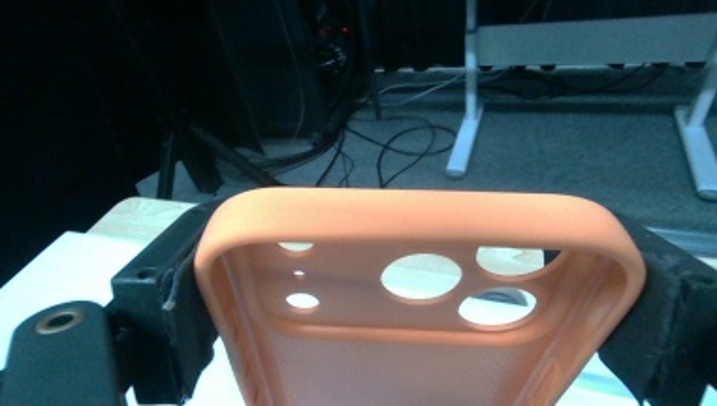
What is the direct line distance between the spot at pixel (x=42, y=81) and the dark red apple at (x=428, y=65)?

no dark red apple in view

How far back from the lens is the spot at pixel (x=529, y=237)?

roughly 6.3 cm

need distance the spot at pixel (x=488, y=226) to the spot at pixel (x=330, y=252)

roughly 2.9 cm

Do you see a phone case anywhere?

yes

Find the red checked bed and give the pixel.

no red checked bed in view

